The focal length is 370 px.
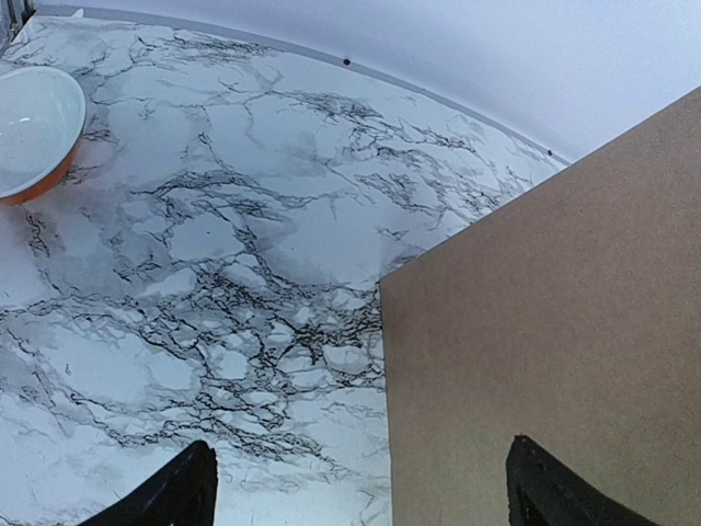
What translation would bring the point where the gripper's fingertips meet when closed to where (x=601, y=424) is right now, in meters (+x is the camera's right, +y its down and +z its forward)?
(0.103, 0.013, 0.032)

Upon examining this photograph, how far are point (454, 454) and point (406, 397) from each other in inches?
2.61

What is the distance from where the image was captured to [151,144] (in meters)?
0.27

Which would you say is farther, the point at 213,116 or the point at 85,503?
the point at 213,116

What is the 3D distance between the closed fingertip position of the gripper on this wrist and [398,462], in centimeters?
20.5

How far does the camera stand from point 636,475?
0.338 feet

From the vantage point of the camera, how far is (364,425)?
0.28 m

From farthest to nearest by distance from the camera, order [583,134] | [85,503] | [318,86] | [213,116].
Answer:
[583,134] → [318,86] → [213,116] → [85,503]

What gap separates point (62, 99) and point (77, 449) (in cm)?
25.3

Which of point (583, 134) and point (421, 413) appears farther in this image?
point (583, 134)

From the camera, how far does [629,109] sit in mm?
470

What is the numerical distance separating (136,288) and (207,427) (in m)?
0.11

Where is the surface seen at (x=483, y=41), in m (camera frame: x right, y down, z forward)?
(0.162, -0.293, 0.394)

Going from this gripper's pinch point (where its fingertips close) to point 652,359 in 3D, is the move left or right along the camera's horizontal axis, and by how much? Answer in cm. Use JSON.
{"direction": "right", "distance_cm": 11.4}

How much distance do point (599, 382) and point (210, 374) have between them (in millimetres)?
236

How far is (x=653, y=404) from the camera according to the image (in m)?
0.10

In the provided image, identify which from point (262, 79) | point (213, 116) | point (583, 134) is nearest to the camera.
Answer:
point (213, 116)

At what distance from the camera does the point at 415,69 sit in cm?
44.6

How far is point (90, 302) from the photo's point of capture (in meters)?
0.21

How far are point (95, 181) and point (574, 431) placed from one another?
1.158 ft

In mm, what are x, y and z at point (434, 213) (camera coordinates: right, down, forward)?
(81, -60, 383)

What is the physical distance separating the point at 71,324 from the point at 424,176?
362mm

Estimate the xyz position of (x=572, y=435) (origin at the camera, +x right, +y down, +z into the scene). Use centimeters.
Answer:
(9.8, 7.5, 13.7)

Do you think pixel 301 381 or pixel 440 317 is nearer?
pixel 440 317

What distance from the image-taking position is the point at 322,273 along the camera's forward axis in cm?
30.4

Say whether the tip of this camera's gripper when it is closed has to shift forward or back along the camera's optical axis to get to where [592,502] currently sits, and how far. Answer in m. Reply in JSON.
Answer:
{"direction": "back", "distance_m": 0.038}

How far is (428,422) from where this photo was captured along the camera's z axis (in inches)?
9.51
